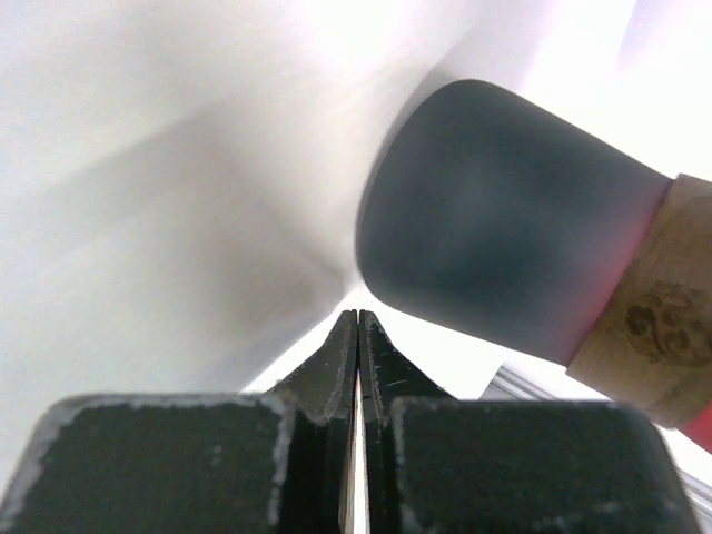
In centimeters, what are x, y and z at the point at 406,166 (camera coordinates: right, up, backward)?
(1.3, 3.1, -12.9)

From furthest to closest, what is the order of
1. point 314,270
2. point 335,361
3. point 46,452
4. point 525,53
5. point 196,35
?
point 525,53 > point 314,270 > point 335,361 > point 196,35 > point 46,452

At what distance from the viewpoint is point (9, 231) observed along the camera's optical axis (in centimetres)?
6.2

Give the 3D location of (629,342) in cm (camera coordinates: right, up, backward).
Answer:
(6.7, -1.8, -10.8)

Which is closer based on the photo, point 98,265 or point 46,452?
point 46,452

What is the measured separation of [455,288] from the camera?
0.425 feet

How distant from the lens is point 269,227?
0.347 feet

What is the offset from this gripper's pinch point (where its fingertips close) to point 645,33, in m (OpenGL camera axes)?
(0.225, 0.202, -0.188)

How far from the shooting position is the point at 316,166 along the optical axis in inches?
4.29

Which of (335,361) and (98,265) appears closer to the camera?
(98,265)

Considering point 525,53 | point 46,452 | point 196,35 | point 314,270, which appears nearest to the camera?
point 46,452

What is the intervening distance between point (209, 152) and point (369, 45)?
0.050 meters

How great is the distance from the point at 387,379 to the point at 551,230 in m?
0.061

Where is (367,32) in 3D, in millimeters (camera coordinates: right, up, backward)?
(2, 56, -102)

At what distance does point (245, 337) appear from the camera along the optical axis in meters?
0.117

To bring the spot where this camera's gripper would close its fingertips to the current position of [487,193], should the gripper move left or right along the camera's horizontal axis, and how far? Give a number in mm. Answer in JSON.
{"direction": "right", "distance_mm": 36}

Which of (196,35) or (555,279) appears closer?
(196,35)

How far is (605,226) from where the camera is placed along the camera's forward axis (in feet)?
0.357

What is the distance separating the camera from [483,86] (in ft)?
0.448

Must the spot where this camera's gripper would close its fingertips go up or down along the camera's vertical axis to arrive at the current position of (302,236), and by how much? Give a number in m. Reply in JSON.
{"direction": "up", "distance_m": 0.026}

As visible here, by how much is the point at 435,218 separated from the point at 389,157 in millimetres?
23

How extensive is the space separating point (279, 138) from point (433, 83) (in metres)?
0.063

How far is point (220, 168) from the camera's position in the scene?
8.6 centimetres

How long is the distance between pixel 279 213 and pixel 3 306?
0.186 feet

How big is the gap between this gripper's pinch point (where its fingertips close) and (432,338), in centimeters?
12.1

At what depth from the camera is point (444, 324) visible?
14.6 centimetres
